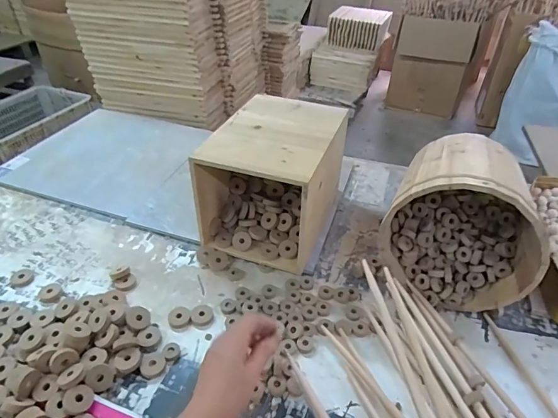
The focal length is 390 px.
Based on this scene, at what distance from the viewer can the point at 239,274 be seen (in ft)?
2.24

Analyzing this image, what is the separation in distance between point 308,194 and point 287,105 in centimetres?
25.4

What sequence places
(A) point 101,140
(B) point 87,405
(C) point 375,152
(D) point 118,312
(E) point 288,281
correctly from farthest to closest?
(C) point 375,152
(A) point 101,140
(E) point 288,281
(D) point 118,312
(B) point 87,405

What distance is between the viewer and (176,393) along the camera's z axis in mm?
528

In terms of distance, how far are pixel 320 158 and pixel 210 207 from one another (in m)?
0.23

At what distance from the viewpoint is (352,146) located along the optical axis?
213.3cm

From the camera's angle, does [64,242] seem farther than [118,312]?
Yes

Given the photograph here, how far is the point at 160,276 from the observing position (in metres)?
0.69

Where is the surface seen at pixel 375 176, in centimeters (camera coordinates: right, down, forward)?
(23.1, -7.8, 93.1)

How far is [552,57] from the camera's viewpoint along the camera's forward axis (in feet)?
5.59

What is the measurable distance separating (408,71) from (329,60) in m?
0.49

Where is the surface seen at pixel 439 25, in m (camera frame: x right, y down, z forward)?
(0.879, -1.007, 2.121)

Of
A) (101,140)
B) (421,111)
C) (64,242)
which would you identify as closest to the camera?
(64,242)

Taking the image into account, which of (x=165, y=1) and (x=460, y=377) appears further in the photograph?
(x=165, y=1)

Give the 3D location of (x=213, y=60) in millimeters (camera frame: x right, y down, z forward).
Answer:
(-203, -459, 1196)

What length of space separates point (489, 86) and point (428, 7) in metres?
0.56

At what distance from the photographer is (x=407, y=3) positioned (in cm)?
215.6

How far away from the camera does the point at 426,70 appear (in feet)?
7.49

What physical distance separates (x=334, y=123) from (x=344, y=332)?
358 mm

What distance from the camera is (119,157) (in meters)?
0.98

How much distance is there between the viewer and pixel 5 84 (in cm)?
203.5

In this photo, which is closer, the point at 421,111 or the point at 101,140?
the point at 101,140

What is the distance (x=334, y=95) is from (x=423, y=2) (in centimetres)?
68.6
